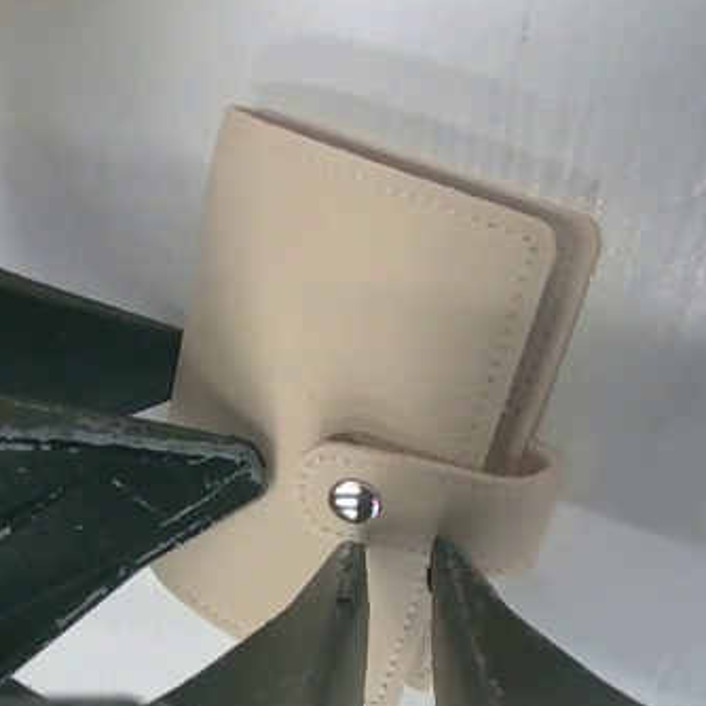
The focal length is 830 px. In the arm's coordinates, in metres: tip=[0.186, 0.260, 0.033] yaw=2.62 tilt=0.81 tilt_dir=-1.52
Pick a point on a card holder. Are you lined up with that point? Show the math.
Card holder: at (364, 284)
Where the gripper would land, going straight down: (412, 550)
Error right in the picture ≈ -0.010 m
Error up in the picture ≈ 0.049 m
Picture right, in the arm's axes = (cos(yaw), sin(yaw)) = (cos(2.62), sin(2.62)) = (-0.867, 0.498)
Picture up, in the arm's axes = (-sin(yaw), cos(yaw)) = (-0.498, -0.867)
Move = error right · picture right + error up · picture up = -0.010 · (-0.867, 0.498) + 0.049 · (-0.498, -0.867) = (-0.016, -0.047) m
Goal = tip + move = (0.186, 0.260) + (-0.016, -0.047) = (0.170, 0.213) m
Length of the move = √((-0.016)² + (-0.047)²) = 0.050 m
Lined up (within 0.02 m)? 0.050 ≥ 0.02, so no
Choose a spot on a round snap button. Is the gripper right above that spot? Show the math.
Round snap button: at (356, 497)
Where the gripper would land, going straight down: (412, 550)
Error right in the picture ≈ -0.009 m
Error up in the picture ≈ 0.010 m
Picture right, in the arm's axes = (cos(yaw), sin(yaw)) = (cos(2.62), sin(2.62)) = (-0.867, 0.498)
Picture up, in the arm's axes = (-sin(yaw), cos(yaw)) = (-0.498, -0.867)
Move = error right · picture right + error up · picture up = -0.009 · (-0.867, 0.498) + 0.010 · (-0.498, -0.867) = (0.003, -0.013) m
Goal = tip + move = (0.186, 0.260) + (0.003, -0.013) = (0.189, 0.247) m
Length of the move = √(0.003² + (-0.013)²) = 0.013 m
Lined up (within 0.02 m)? 0.013 < 0.02, so yes
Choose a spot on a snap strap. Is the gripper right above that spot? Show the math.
Snap strap: at (409, 624)
Where the gripper would land, going straight down: (412, 550)
Error right in the picture ≈ -0.003 m
Error up in the picture ≈ -0.017 m
Picture right, in the arm's axes = (cos(yaw), sin(yaw)) = (cos(2.62), sin(2.62)) = (-0.867, 0.498)
Picture up, in the arm's axes = (-sin(yaw), cos(yaw)) = (-0.498, -0.867)
Move = error right · picture right + error up · picture up = -0.003 · (-0.867, 0.498) + (-0.017) · (-0.498, -0.867) = (0.011, 0.013) m
Goal = tip + move = (0.186, 0.260) + (0.011, 0.013) = (0.197, 0.273) m
Length of the move = √(0.011² + 0.013²) = 0.017 m
Lined up (within 0.02 m)? 0.017 < 0.02, so yes
